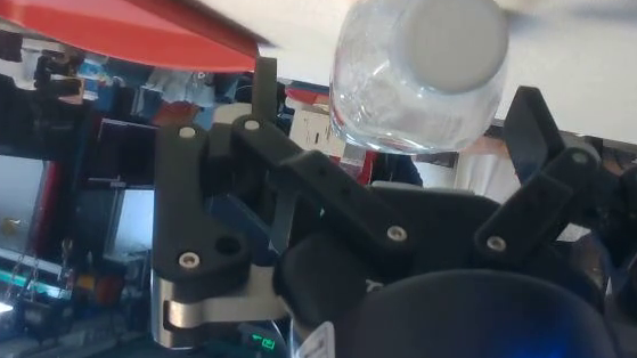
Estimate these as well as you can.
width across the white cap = 3cm
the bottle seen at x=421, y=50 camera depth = 20cm
